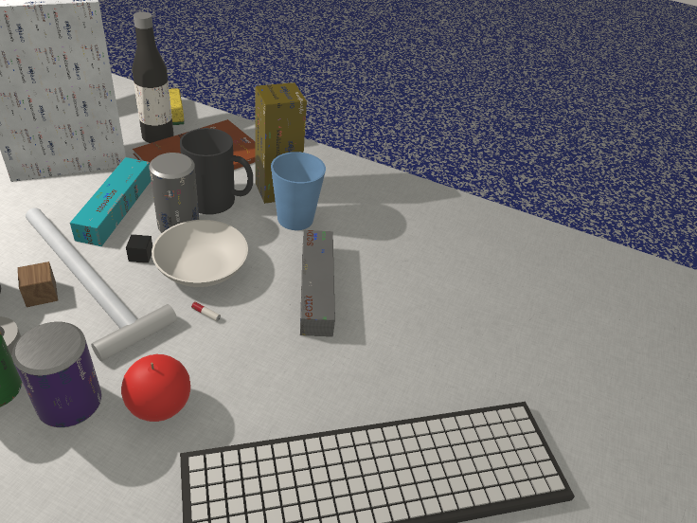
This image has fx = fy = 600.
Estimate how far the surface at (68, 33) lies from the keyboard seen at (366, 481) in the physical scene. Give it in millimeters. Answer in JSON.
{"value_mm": 769}
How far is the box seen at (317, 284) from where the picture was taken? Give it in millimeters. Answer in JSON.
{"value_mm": 864}
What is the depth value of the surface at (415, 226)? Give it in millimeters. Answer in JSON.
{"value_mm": 1043}
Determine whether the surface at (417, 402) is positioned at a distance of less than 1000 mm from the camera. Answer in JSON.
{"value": true}
